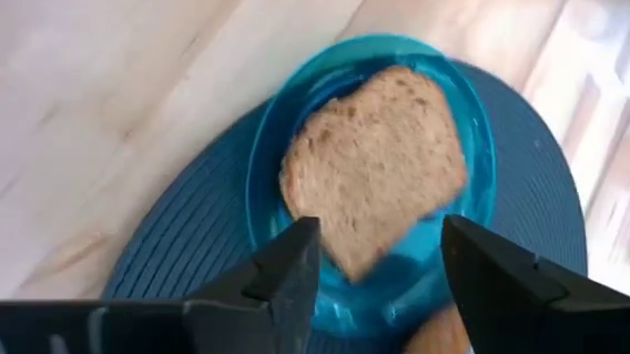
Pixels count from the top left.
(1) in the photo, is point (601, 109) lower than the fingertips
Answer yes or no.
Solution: No
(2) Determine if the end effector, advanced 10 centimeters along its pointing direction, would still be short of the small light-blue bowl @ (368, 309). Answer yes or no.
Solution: No
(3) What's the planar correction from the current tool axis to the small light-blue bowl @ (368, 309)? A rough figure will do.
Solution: 0 centimeters to the left; 9 centimeters down
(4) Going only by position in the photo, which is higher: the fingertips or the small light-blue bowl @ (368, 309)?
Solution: The fingertips
